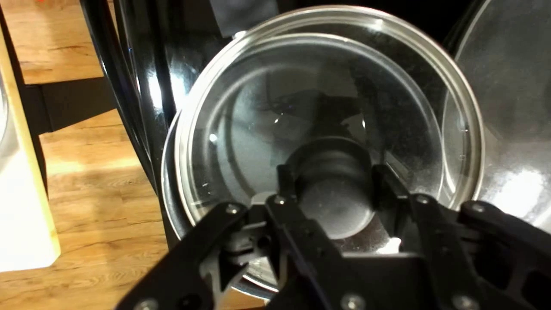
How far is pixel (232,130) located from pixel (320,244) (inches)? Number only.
5.3
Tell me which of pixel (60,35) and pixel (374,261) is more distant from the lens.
pixel (60,35)
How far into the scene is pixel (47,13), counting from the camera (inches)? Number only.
40.7
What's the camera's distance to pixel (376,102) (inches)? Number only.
8.2
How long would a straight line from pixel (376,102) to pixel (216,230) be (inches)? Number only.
5.8
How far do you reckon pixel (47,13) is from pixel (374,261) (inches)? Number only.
52.0
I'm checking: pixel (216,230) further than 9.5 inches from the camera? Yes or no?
no
